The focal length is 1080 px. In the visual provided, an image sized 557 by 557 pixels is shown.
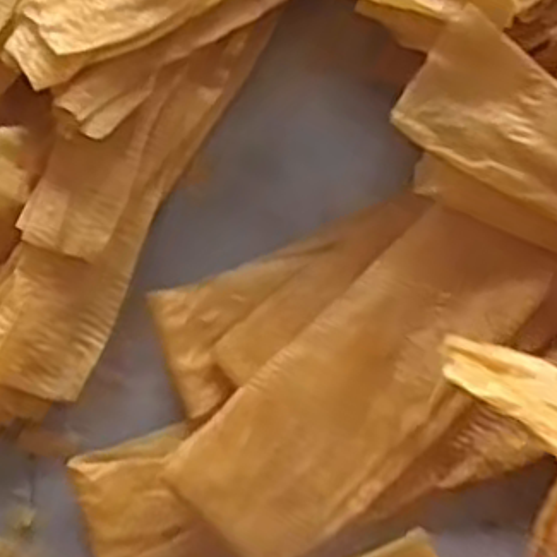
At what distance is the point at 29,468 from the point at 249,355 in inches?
5.90

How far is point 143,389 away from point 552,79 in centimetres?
30.0

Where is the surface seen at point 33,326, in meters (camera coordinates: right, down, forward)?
(-0.139, 0.027, 0.615)

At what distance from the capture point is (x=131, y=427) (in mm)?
666

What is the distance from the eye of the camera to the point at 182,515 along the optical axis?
24.74 inches

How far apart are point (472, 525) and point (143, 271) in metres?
0.24

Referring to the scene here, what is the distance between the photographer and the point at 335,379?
62.2 centimetres

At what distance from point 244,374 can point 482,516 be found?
0.509 feet

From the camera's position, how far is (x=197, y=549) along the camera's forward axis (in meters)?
0.63

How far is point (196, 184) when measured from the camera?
679mm

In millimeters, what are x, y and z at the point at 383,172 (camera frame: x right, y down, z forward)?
(65, -67, 688)

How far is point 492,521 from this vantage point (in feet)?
2.12

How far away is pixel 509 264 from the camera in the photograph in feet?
2.06

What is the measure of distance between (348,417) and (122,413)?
0.14 m

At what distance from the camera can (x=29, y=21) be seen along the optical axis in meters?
0.60

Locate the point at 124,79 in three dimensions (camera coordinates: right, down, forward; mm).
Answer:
(-90, -115, 618)

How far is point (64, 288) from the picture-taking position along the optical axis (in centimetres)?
62.4
